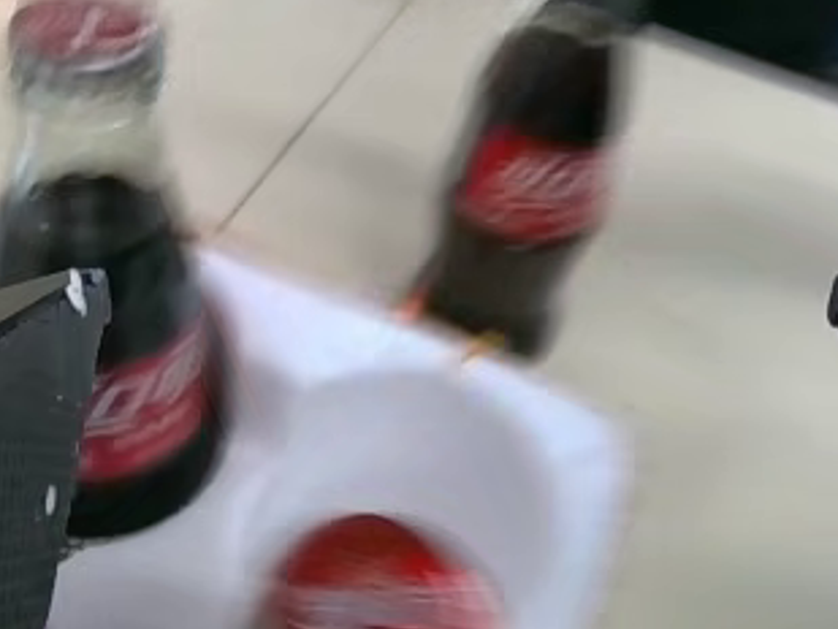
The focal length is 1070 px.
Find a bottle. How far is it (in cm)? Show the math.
Pixel: (527, 183)
Endpoints: (477, 85), (619, 130)
Span in pixels = √((619 − 477)² + (130 − 85)²) = 149 px
True span ≈ 4.5 cm
Depth = focal length × true span ÷ span in pixels = 1070 × 4.5 ÷ 149 = 32.3 cm
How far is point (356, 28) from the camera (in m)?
0.547
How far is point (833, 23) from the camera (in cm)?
77.5
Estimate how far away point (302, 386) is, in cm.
24.3
